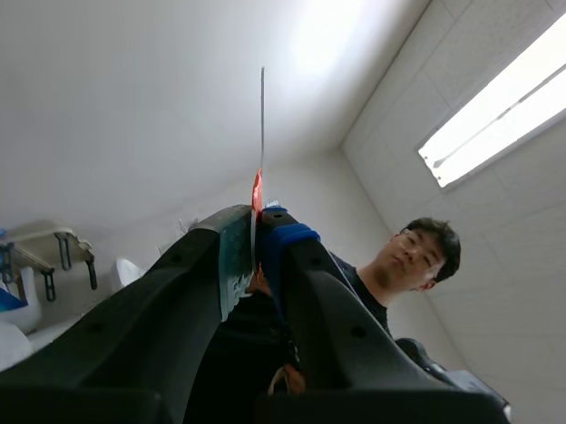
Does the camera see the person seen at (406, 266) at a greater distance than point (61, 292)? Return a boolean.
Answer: false
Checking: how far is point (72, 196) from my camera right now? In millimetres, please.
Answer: I'd estimate 1780 millimetres.
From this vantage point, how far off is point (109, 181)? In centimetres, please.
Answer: Maybe 181.8 centimetres.
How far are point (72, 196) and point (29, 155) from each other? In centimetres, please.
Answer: Looks like 42.6 centimetres.
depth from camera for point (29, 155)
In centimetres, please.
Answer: Maybe 138.4 centimetres.
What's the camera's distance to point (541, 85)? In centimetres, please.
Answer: Estimated at 126.0 centimetres.
